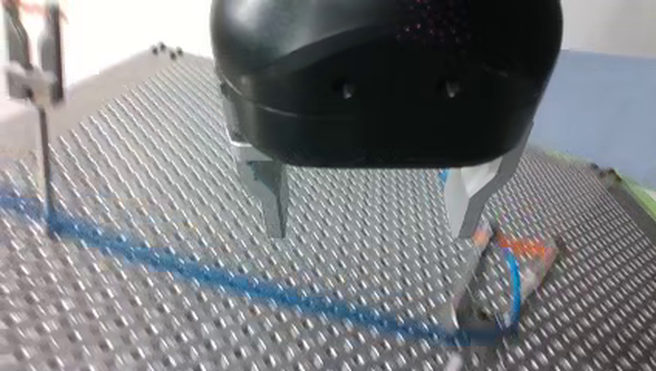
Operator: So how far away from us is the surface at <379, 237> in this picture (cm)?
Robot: 47.3 cm
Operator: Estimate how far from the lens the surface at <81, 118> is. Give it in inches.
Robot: 20.7 in
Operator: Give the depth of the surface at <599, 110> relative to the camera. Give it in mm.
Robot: 1040 mm
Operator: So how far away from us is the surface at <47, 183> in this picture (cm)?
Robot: 34.7 cm
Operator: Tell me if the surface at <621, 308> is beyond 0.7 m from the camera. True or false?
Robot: False
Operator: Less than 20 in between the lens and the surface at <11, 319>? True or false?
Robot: True
